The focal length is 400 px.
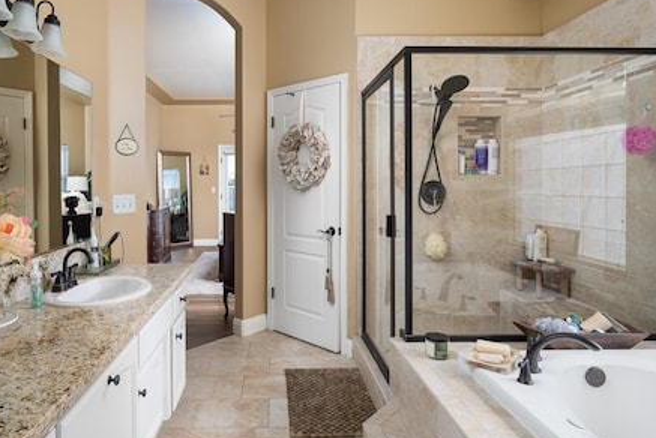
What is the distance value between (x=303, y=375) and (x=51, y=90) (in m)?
2.28

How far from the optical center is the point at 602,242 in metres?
2.54

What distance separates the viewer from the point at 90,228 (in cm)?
218

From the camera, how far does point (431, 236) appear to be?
8.19ft

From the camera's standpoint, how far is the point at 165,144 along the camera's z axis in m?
7.49

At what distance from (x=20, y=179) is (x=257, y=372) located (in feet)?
6.34

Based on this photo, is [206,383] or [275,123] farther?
[275,123]

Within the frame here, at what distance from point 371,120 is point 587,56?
47.8 inches

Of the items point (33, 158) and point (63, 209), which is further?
point (63, 209)

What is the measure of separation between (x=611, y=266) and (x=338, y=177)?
67.4 inches

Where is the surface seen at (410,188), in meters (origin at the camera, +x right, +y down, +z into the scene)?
(0.41, -0.17, 2.18)

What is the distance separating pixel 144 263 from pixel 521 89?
2.66 metres

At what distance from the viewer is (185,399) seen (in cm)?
239

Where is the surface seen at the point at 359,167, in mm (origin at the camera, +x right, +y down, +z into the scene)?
(216, -398, 3090)

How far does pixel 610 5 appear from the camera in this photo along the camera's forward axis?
8.23ft

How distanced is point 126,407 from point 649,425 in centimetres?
184

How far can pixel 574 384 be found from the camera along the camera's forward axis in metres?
1.63

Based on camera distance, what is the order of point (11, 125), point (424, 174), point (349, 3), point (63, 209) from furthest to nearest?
point (349, 3) > point (424, 174) > point (63, 209) > point (11, 125)

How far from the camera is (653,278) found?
2270 millimetres

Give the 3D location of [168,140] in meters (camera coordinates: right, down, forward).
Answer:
(-3.15, -1.56, 7.52)

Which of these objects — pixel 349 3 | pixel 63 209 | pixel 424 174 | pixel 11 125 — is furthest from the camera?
pixel 349 3

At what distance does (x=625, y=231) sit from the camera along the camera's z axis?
7.98ft

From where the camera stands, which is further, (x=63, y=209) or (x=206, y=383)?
(x=206, y=383)
